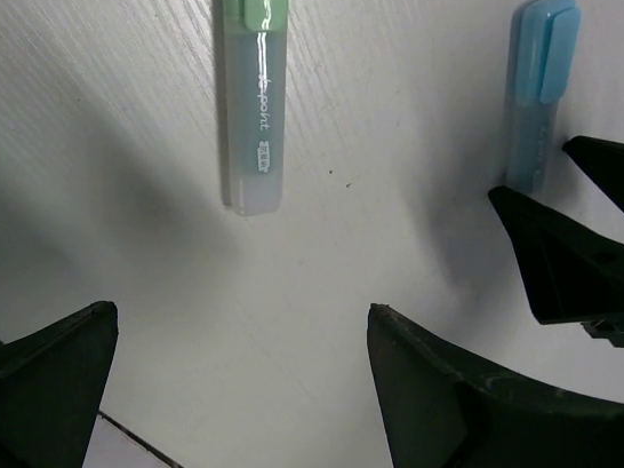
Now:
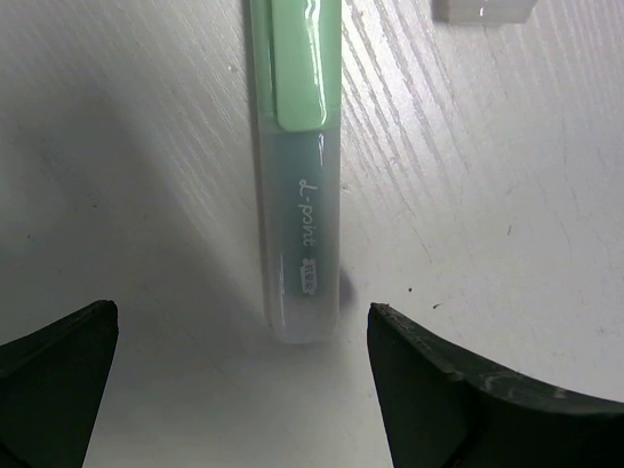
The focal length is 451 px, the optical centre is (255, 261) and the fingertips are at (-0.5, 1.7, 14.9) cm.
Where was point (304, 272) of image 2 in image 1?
[260, 153]
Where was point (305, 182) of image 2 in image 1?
[263, 76]
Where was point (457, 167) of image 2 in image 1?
[364, 72]
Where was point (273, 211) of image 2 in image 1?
[235, 100]
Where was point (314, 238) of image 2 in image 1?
[268, 124]
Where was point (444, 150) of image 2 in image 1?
[354, 57]
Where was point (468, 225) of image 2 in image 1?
[370, 118]
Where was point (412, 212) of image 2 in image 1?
[332, 106]
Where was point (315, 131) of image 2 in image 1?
[271, 33]
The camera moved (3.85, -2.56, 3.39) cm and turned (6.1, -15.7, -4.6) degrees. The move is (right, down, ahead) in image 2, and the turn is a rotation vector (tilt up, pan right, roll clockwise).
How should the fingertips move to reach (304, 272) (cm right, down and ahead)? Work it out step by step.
In image 1: (260, 153)
Lens distortion: small
Corrected for the turn = (260, 153) rotated by (-6.1, 15.7, 4.6) degrees = (393, 205)
Shift in x = 393 - 304 = 89 px
Pixels from centre = 393 - 255 = 138 px
Depth = (focal length · move right - pixels from centre · move ahead) / shift = (451 · 3.85 - 138 · 3.39) / 89 = (1736.35 - 467.82) / 89 = 1268.53 / 89 = 14.3 cm
Right of the camera = (x - centre x) · depth / focal length = (304 - 255) · 14.3 / 451 = 1.6 cm
Down from the camera = (y - centre y) · depth / focal length = (272 - 261) · 14.3 / 451 = 0.3 cm
Offset = (right, down, depth) - fingertips = (1.6, 0.3, 14.3) - (-0.5, 1.7, 14.9) = (2.1, -1.4, -0.6) cm
Between the fingers? maybe
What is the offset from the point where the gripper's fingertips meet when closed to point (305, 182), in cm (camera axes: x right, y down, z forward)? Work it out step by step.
In image 1: (263, 76)
Lens distortion: small
Corrected for the turn = (263, 76) rotated by (-6.1, 15.7, 4.6) degrees = (401, 129)
Shift in x = 401 - 305 = 96 px
Pixels from centre = 401 - 255 = 146 px
Depth = (focal length · move right - pixels from centre · move ahead) / shift = (451 · 3.85 - 146 · 3.39) / 96 = (1736.35 - 494.94) / 96 = 1241.41 / 96 = 12.9 cm
Right of the camera = (x - centre x) · depth / focal length = (305 - 255) · 12.9 / 451 = 1.4 cm
Down from the camera = (y - centre y) · depth / focal length = (182 - 261) · 12.9 / 451 = -2.3 cm
Offset = (right, down, depth) - fingertips = (1.4, -2.3, 12.9) - (-0.5, 1.7, 14.9) = (1.9, -4.0, -2.0) cm
Between the fingers? no
